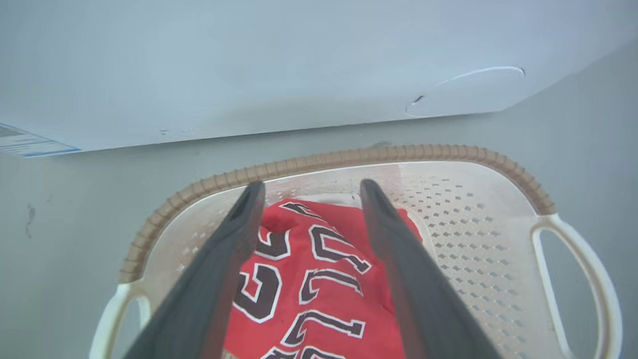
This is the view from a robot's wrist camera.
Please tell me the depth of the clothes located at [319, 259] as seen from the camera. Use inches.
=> In camera coordinates, the clothes located at [319, 259] has a depth of 7.7 inches.
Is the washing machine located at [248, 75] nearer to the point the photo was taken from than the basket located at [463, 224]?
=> yes
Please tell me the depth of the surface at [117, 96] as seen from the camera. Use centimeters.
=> From the viewpoint of this photo, the surface at [117, 96] is 20.2 centimeters away.
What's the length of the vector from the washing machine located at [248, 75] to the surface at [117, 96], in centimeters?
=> Measured in 3D, the distance from the washing machine located at [248, 75] to the surface at [117, 96] is 11.4 centimeters.
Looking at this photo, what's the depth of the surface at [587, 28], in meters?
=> The range from the camera to the surface at [587, 28] is 0.173 meters.
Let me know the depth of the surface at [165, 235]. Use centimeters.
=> The surface at [165, 235] appears at a camera distance of 16.6 centimeters.
